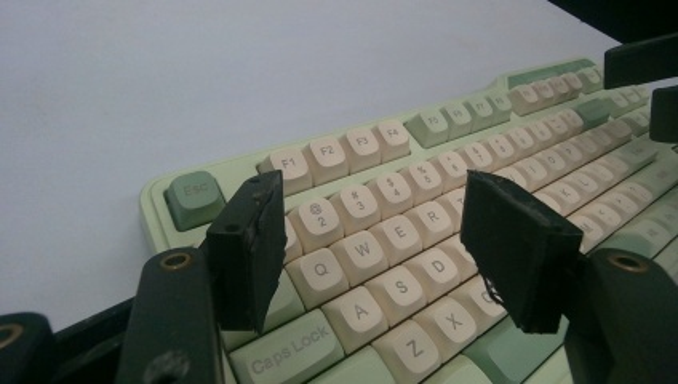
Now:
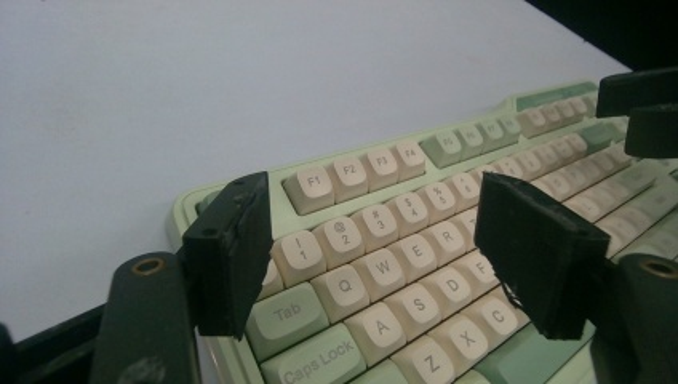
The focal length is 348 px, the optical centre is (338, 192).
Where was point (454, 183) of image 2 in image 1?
[441, 162]
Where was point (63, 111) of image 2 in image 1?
[35, 105]
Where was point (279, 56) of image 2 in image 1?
[262, 45]
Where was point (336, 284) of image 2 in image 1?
[311, 268]
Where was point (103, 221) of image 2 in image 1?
[73, 214]
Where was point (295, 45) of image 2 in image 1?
[278, 34]
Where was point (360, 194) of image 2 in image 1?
[340, 176]
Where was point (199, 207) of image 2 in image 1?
[167, 194]
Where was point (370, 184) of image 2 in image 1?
[350, 165]
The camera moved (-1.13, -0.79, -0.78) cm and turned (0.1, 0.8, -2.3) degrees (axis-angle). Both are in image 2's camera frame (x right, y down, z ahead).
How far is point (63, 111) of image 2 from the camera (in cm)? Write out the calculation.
Same point in image 1: (35, 105)
Lens distortion: small
With the camera's turn undone = (35, 105) rotated by (-0.1, -0.8, 2.3) degrees = (30, 92)
Disparity in x = 30 - 63 = -33 px
Pixels from centre = 30 - 338 = -308 px
Depth = (focal length * move right - pixels from centre * move ahead) / disparity = (348 * (-1.13) - (-308) * (-0.78)) / (-33) = (-393.24 - 240.24) / (-33) = -633.48 / (-33) = 19.2 cm
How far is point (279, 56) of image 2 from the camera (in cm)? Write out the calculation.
Same point in image 1: (262, 45)
Lens distortion: small
With the camera's turn undone = (262, 45) rotated by (-0.1, -0.8, 2.3) degrees = (263, 42)
Disparity in x = 263 - 279 = -16 px
Pixels from centre = 263 - 338 = -75 px
Depth = (focal length * move right - pixels from centre * move ahead) / disparity = (348 * (-1.13) - (-75) * (-0.78)) / (-16) = (-393.24 - 58.5) / (-16) = -451.74 / (-16) = 28.2 cm
